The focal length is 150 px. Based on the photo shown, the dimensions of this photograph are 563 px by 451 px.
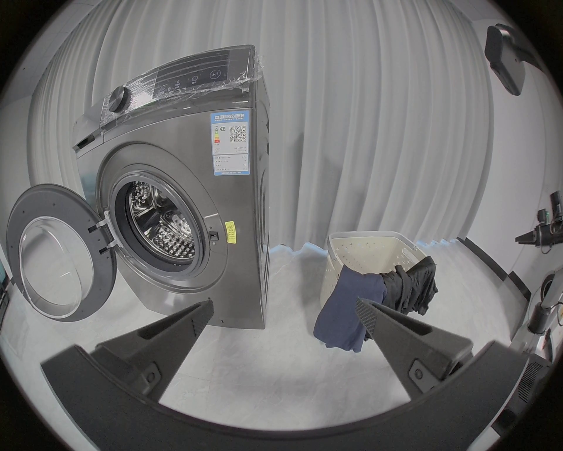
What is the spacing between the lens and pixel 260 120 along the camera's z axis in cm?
27.0

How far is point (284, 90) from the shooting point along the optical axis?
0.631 metres

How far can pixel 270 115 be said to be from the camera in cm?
67.0

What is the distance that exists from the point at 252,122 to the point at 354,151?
0.767 metres

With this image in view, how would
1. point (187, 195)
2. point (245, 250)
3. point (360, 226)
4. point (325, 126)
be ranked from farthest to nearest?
point (360, 226), point (325, 126), point (245, 250), point (187, 195)

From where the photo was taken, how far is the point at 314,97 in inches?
24.20

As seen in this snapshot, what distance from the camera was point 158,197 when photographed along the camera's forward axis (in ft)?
1.968

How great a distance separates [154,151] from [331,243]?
56.9cm

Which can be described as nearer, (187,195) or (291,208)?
(187,195)

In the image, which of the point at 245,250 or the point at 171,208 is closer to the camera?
the point at 245,250

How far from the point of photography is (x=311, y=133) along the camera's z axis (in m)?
0.703

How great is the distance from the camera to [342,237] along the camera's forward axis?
593mm

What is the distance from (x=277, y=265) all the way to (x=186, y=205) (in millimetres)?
726

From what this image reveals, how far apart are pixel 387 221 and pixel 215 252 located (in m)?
1.088

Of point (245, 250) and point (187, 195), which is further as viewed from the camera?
point (245, 250)

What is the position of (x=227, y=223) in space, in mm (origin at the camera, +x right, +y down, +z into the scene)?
(-113, -2, 309)

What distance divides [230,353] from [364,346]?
0.540 meters

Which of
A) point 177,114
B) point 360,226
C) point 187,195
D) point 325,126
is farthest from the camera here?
point 360,226

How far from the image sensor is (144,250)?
41.2 cm

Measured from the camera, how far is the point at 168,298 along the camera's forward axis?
1.506 feet

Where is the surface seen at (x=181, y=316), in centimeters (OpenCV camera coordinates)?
(-5.4, 5.0, 6.6)

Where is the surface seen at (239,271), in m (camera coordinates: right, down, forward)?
(-0.107, 0.120, 0.376)

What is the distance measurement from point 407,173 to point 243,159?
3.520 feet
